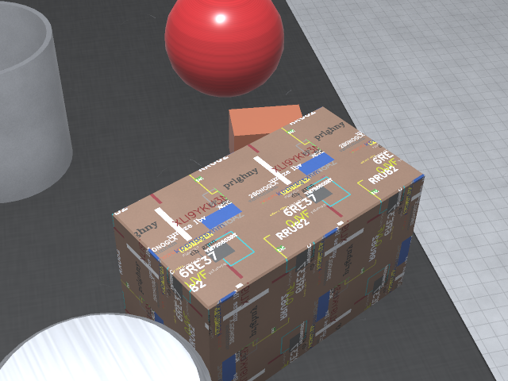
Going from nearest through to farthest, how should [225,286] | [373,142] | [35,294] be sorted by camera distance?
[225,286] < [373,142] < [35,294]

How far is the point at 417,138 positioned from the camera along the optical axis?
5.895ft

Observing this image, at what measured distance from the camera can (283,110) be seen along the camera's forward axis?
0.494 m

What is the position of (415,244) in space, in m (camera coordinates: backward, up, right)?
(-0.454, -0.030, 0.091)

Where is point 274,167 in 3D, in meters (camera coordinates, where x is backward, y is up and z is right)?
(-0.379, 0.011, 0.010)

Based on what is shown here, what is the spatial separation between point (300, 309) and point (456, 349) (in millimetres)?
89

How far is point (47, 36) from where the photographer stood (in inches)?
17.53

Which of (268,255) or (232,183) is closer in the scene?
(268,255)

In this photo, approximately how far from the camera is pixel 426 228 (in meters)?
1.585

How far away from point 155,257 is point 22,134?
154 millimetres

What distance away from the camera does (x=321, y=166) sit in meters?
0.380

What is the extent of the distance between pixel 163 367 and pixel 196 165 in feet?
0.833

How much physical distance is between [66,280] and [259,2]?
0.216 m

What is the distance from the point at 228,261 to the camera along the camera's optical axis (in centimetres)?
33.4

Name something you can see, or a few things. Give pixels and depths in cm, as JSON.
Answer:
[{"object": "box", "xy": [271, 244], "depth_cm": 34.2}]

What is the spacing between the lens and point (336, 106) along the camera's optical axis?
54.9cm

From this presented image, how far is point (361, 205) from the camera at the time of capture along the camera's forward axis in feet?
1.184

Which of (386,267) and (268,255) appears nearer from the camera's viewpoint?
(268,255)
